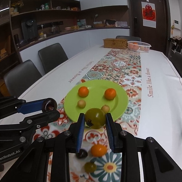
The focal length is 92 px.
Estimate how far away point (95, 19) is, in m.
1.72
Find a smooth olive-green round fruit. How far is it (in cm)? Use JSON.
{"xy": [95, 118], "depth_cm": 10.5}
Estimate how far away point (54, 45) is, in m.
1.02
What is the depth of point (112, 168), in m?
0.15
